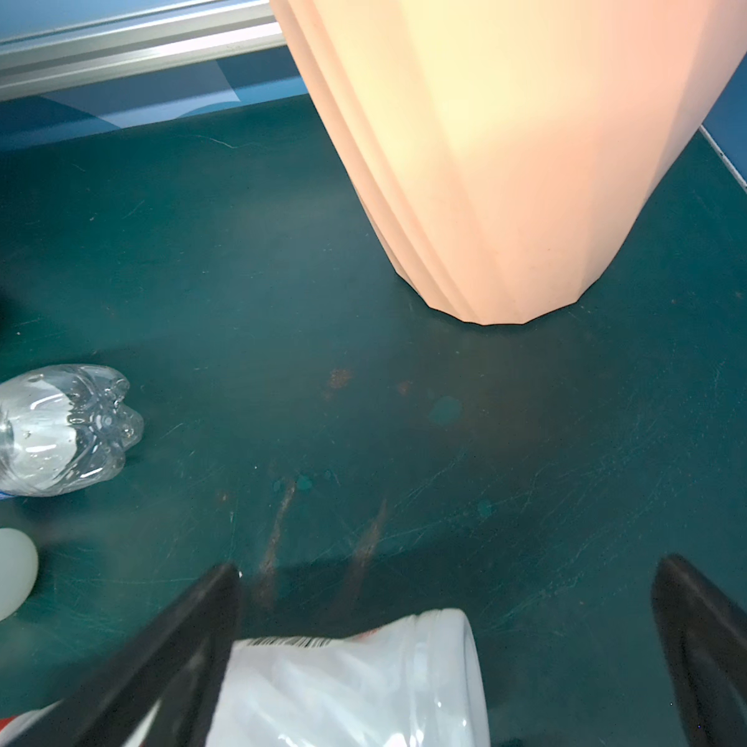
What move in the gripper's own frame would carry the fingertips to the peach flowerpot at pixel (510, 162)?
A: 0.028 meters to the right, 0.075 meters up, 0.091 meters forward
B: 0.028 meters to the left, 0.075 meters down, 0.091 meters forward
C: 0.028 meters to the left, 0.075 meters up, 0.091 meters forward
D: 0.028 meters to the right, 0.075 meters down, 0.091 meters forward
A: 0.028 meters to the right, 0.075 meters up, 0.091 meters forward

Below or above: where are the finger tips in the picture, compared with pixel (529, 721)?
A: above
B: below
A: above

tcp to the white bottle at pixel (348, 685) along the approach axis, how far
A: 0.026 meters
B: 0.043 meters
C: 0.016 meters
C: 0.016 meters

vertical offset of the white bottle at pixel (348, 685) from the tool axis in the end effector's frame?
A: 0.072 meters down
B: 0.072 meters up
A: 0.072 meters down

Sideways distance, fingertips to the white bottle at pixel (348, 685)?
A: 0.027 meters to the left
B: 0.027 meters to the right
A: 0.027 meters to the left

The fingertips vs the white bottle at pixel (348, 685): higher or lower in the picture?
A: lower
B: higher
B: higher

